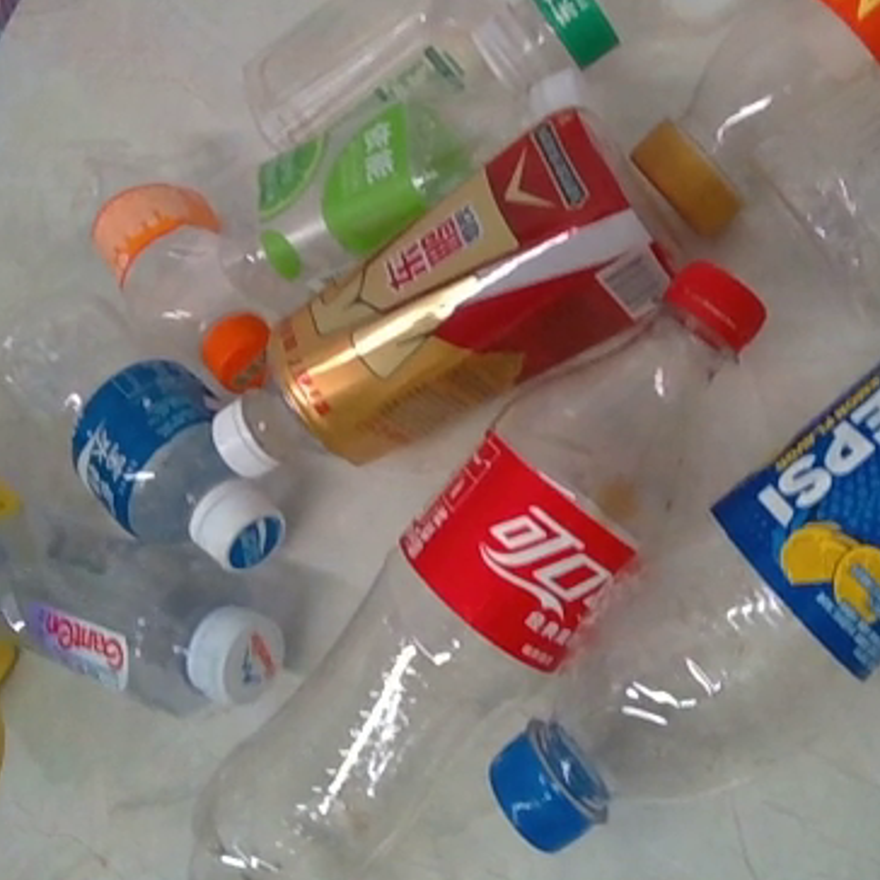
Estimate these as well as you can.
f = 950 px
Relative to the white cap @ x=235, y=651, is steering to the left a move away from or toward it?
toward

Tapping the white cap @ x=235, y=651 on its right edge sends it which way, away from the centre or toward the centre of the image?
away from the centre

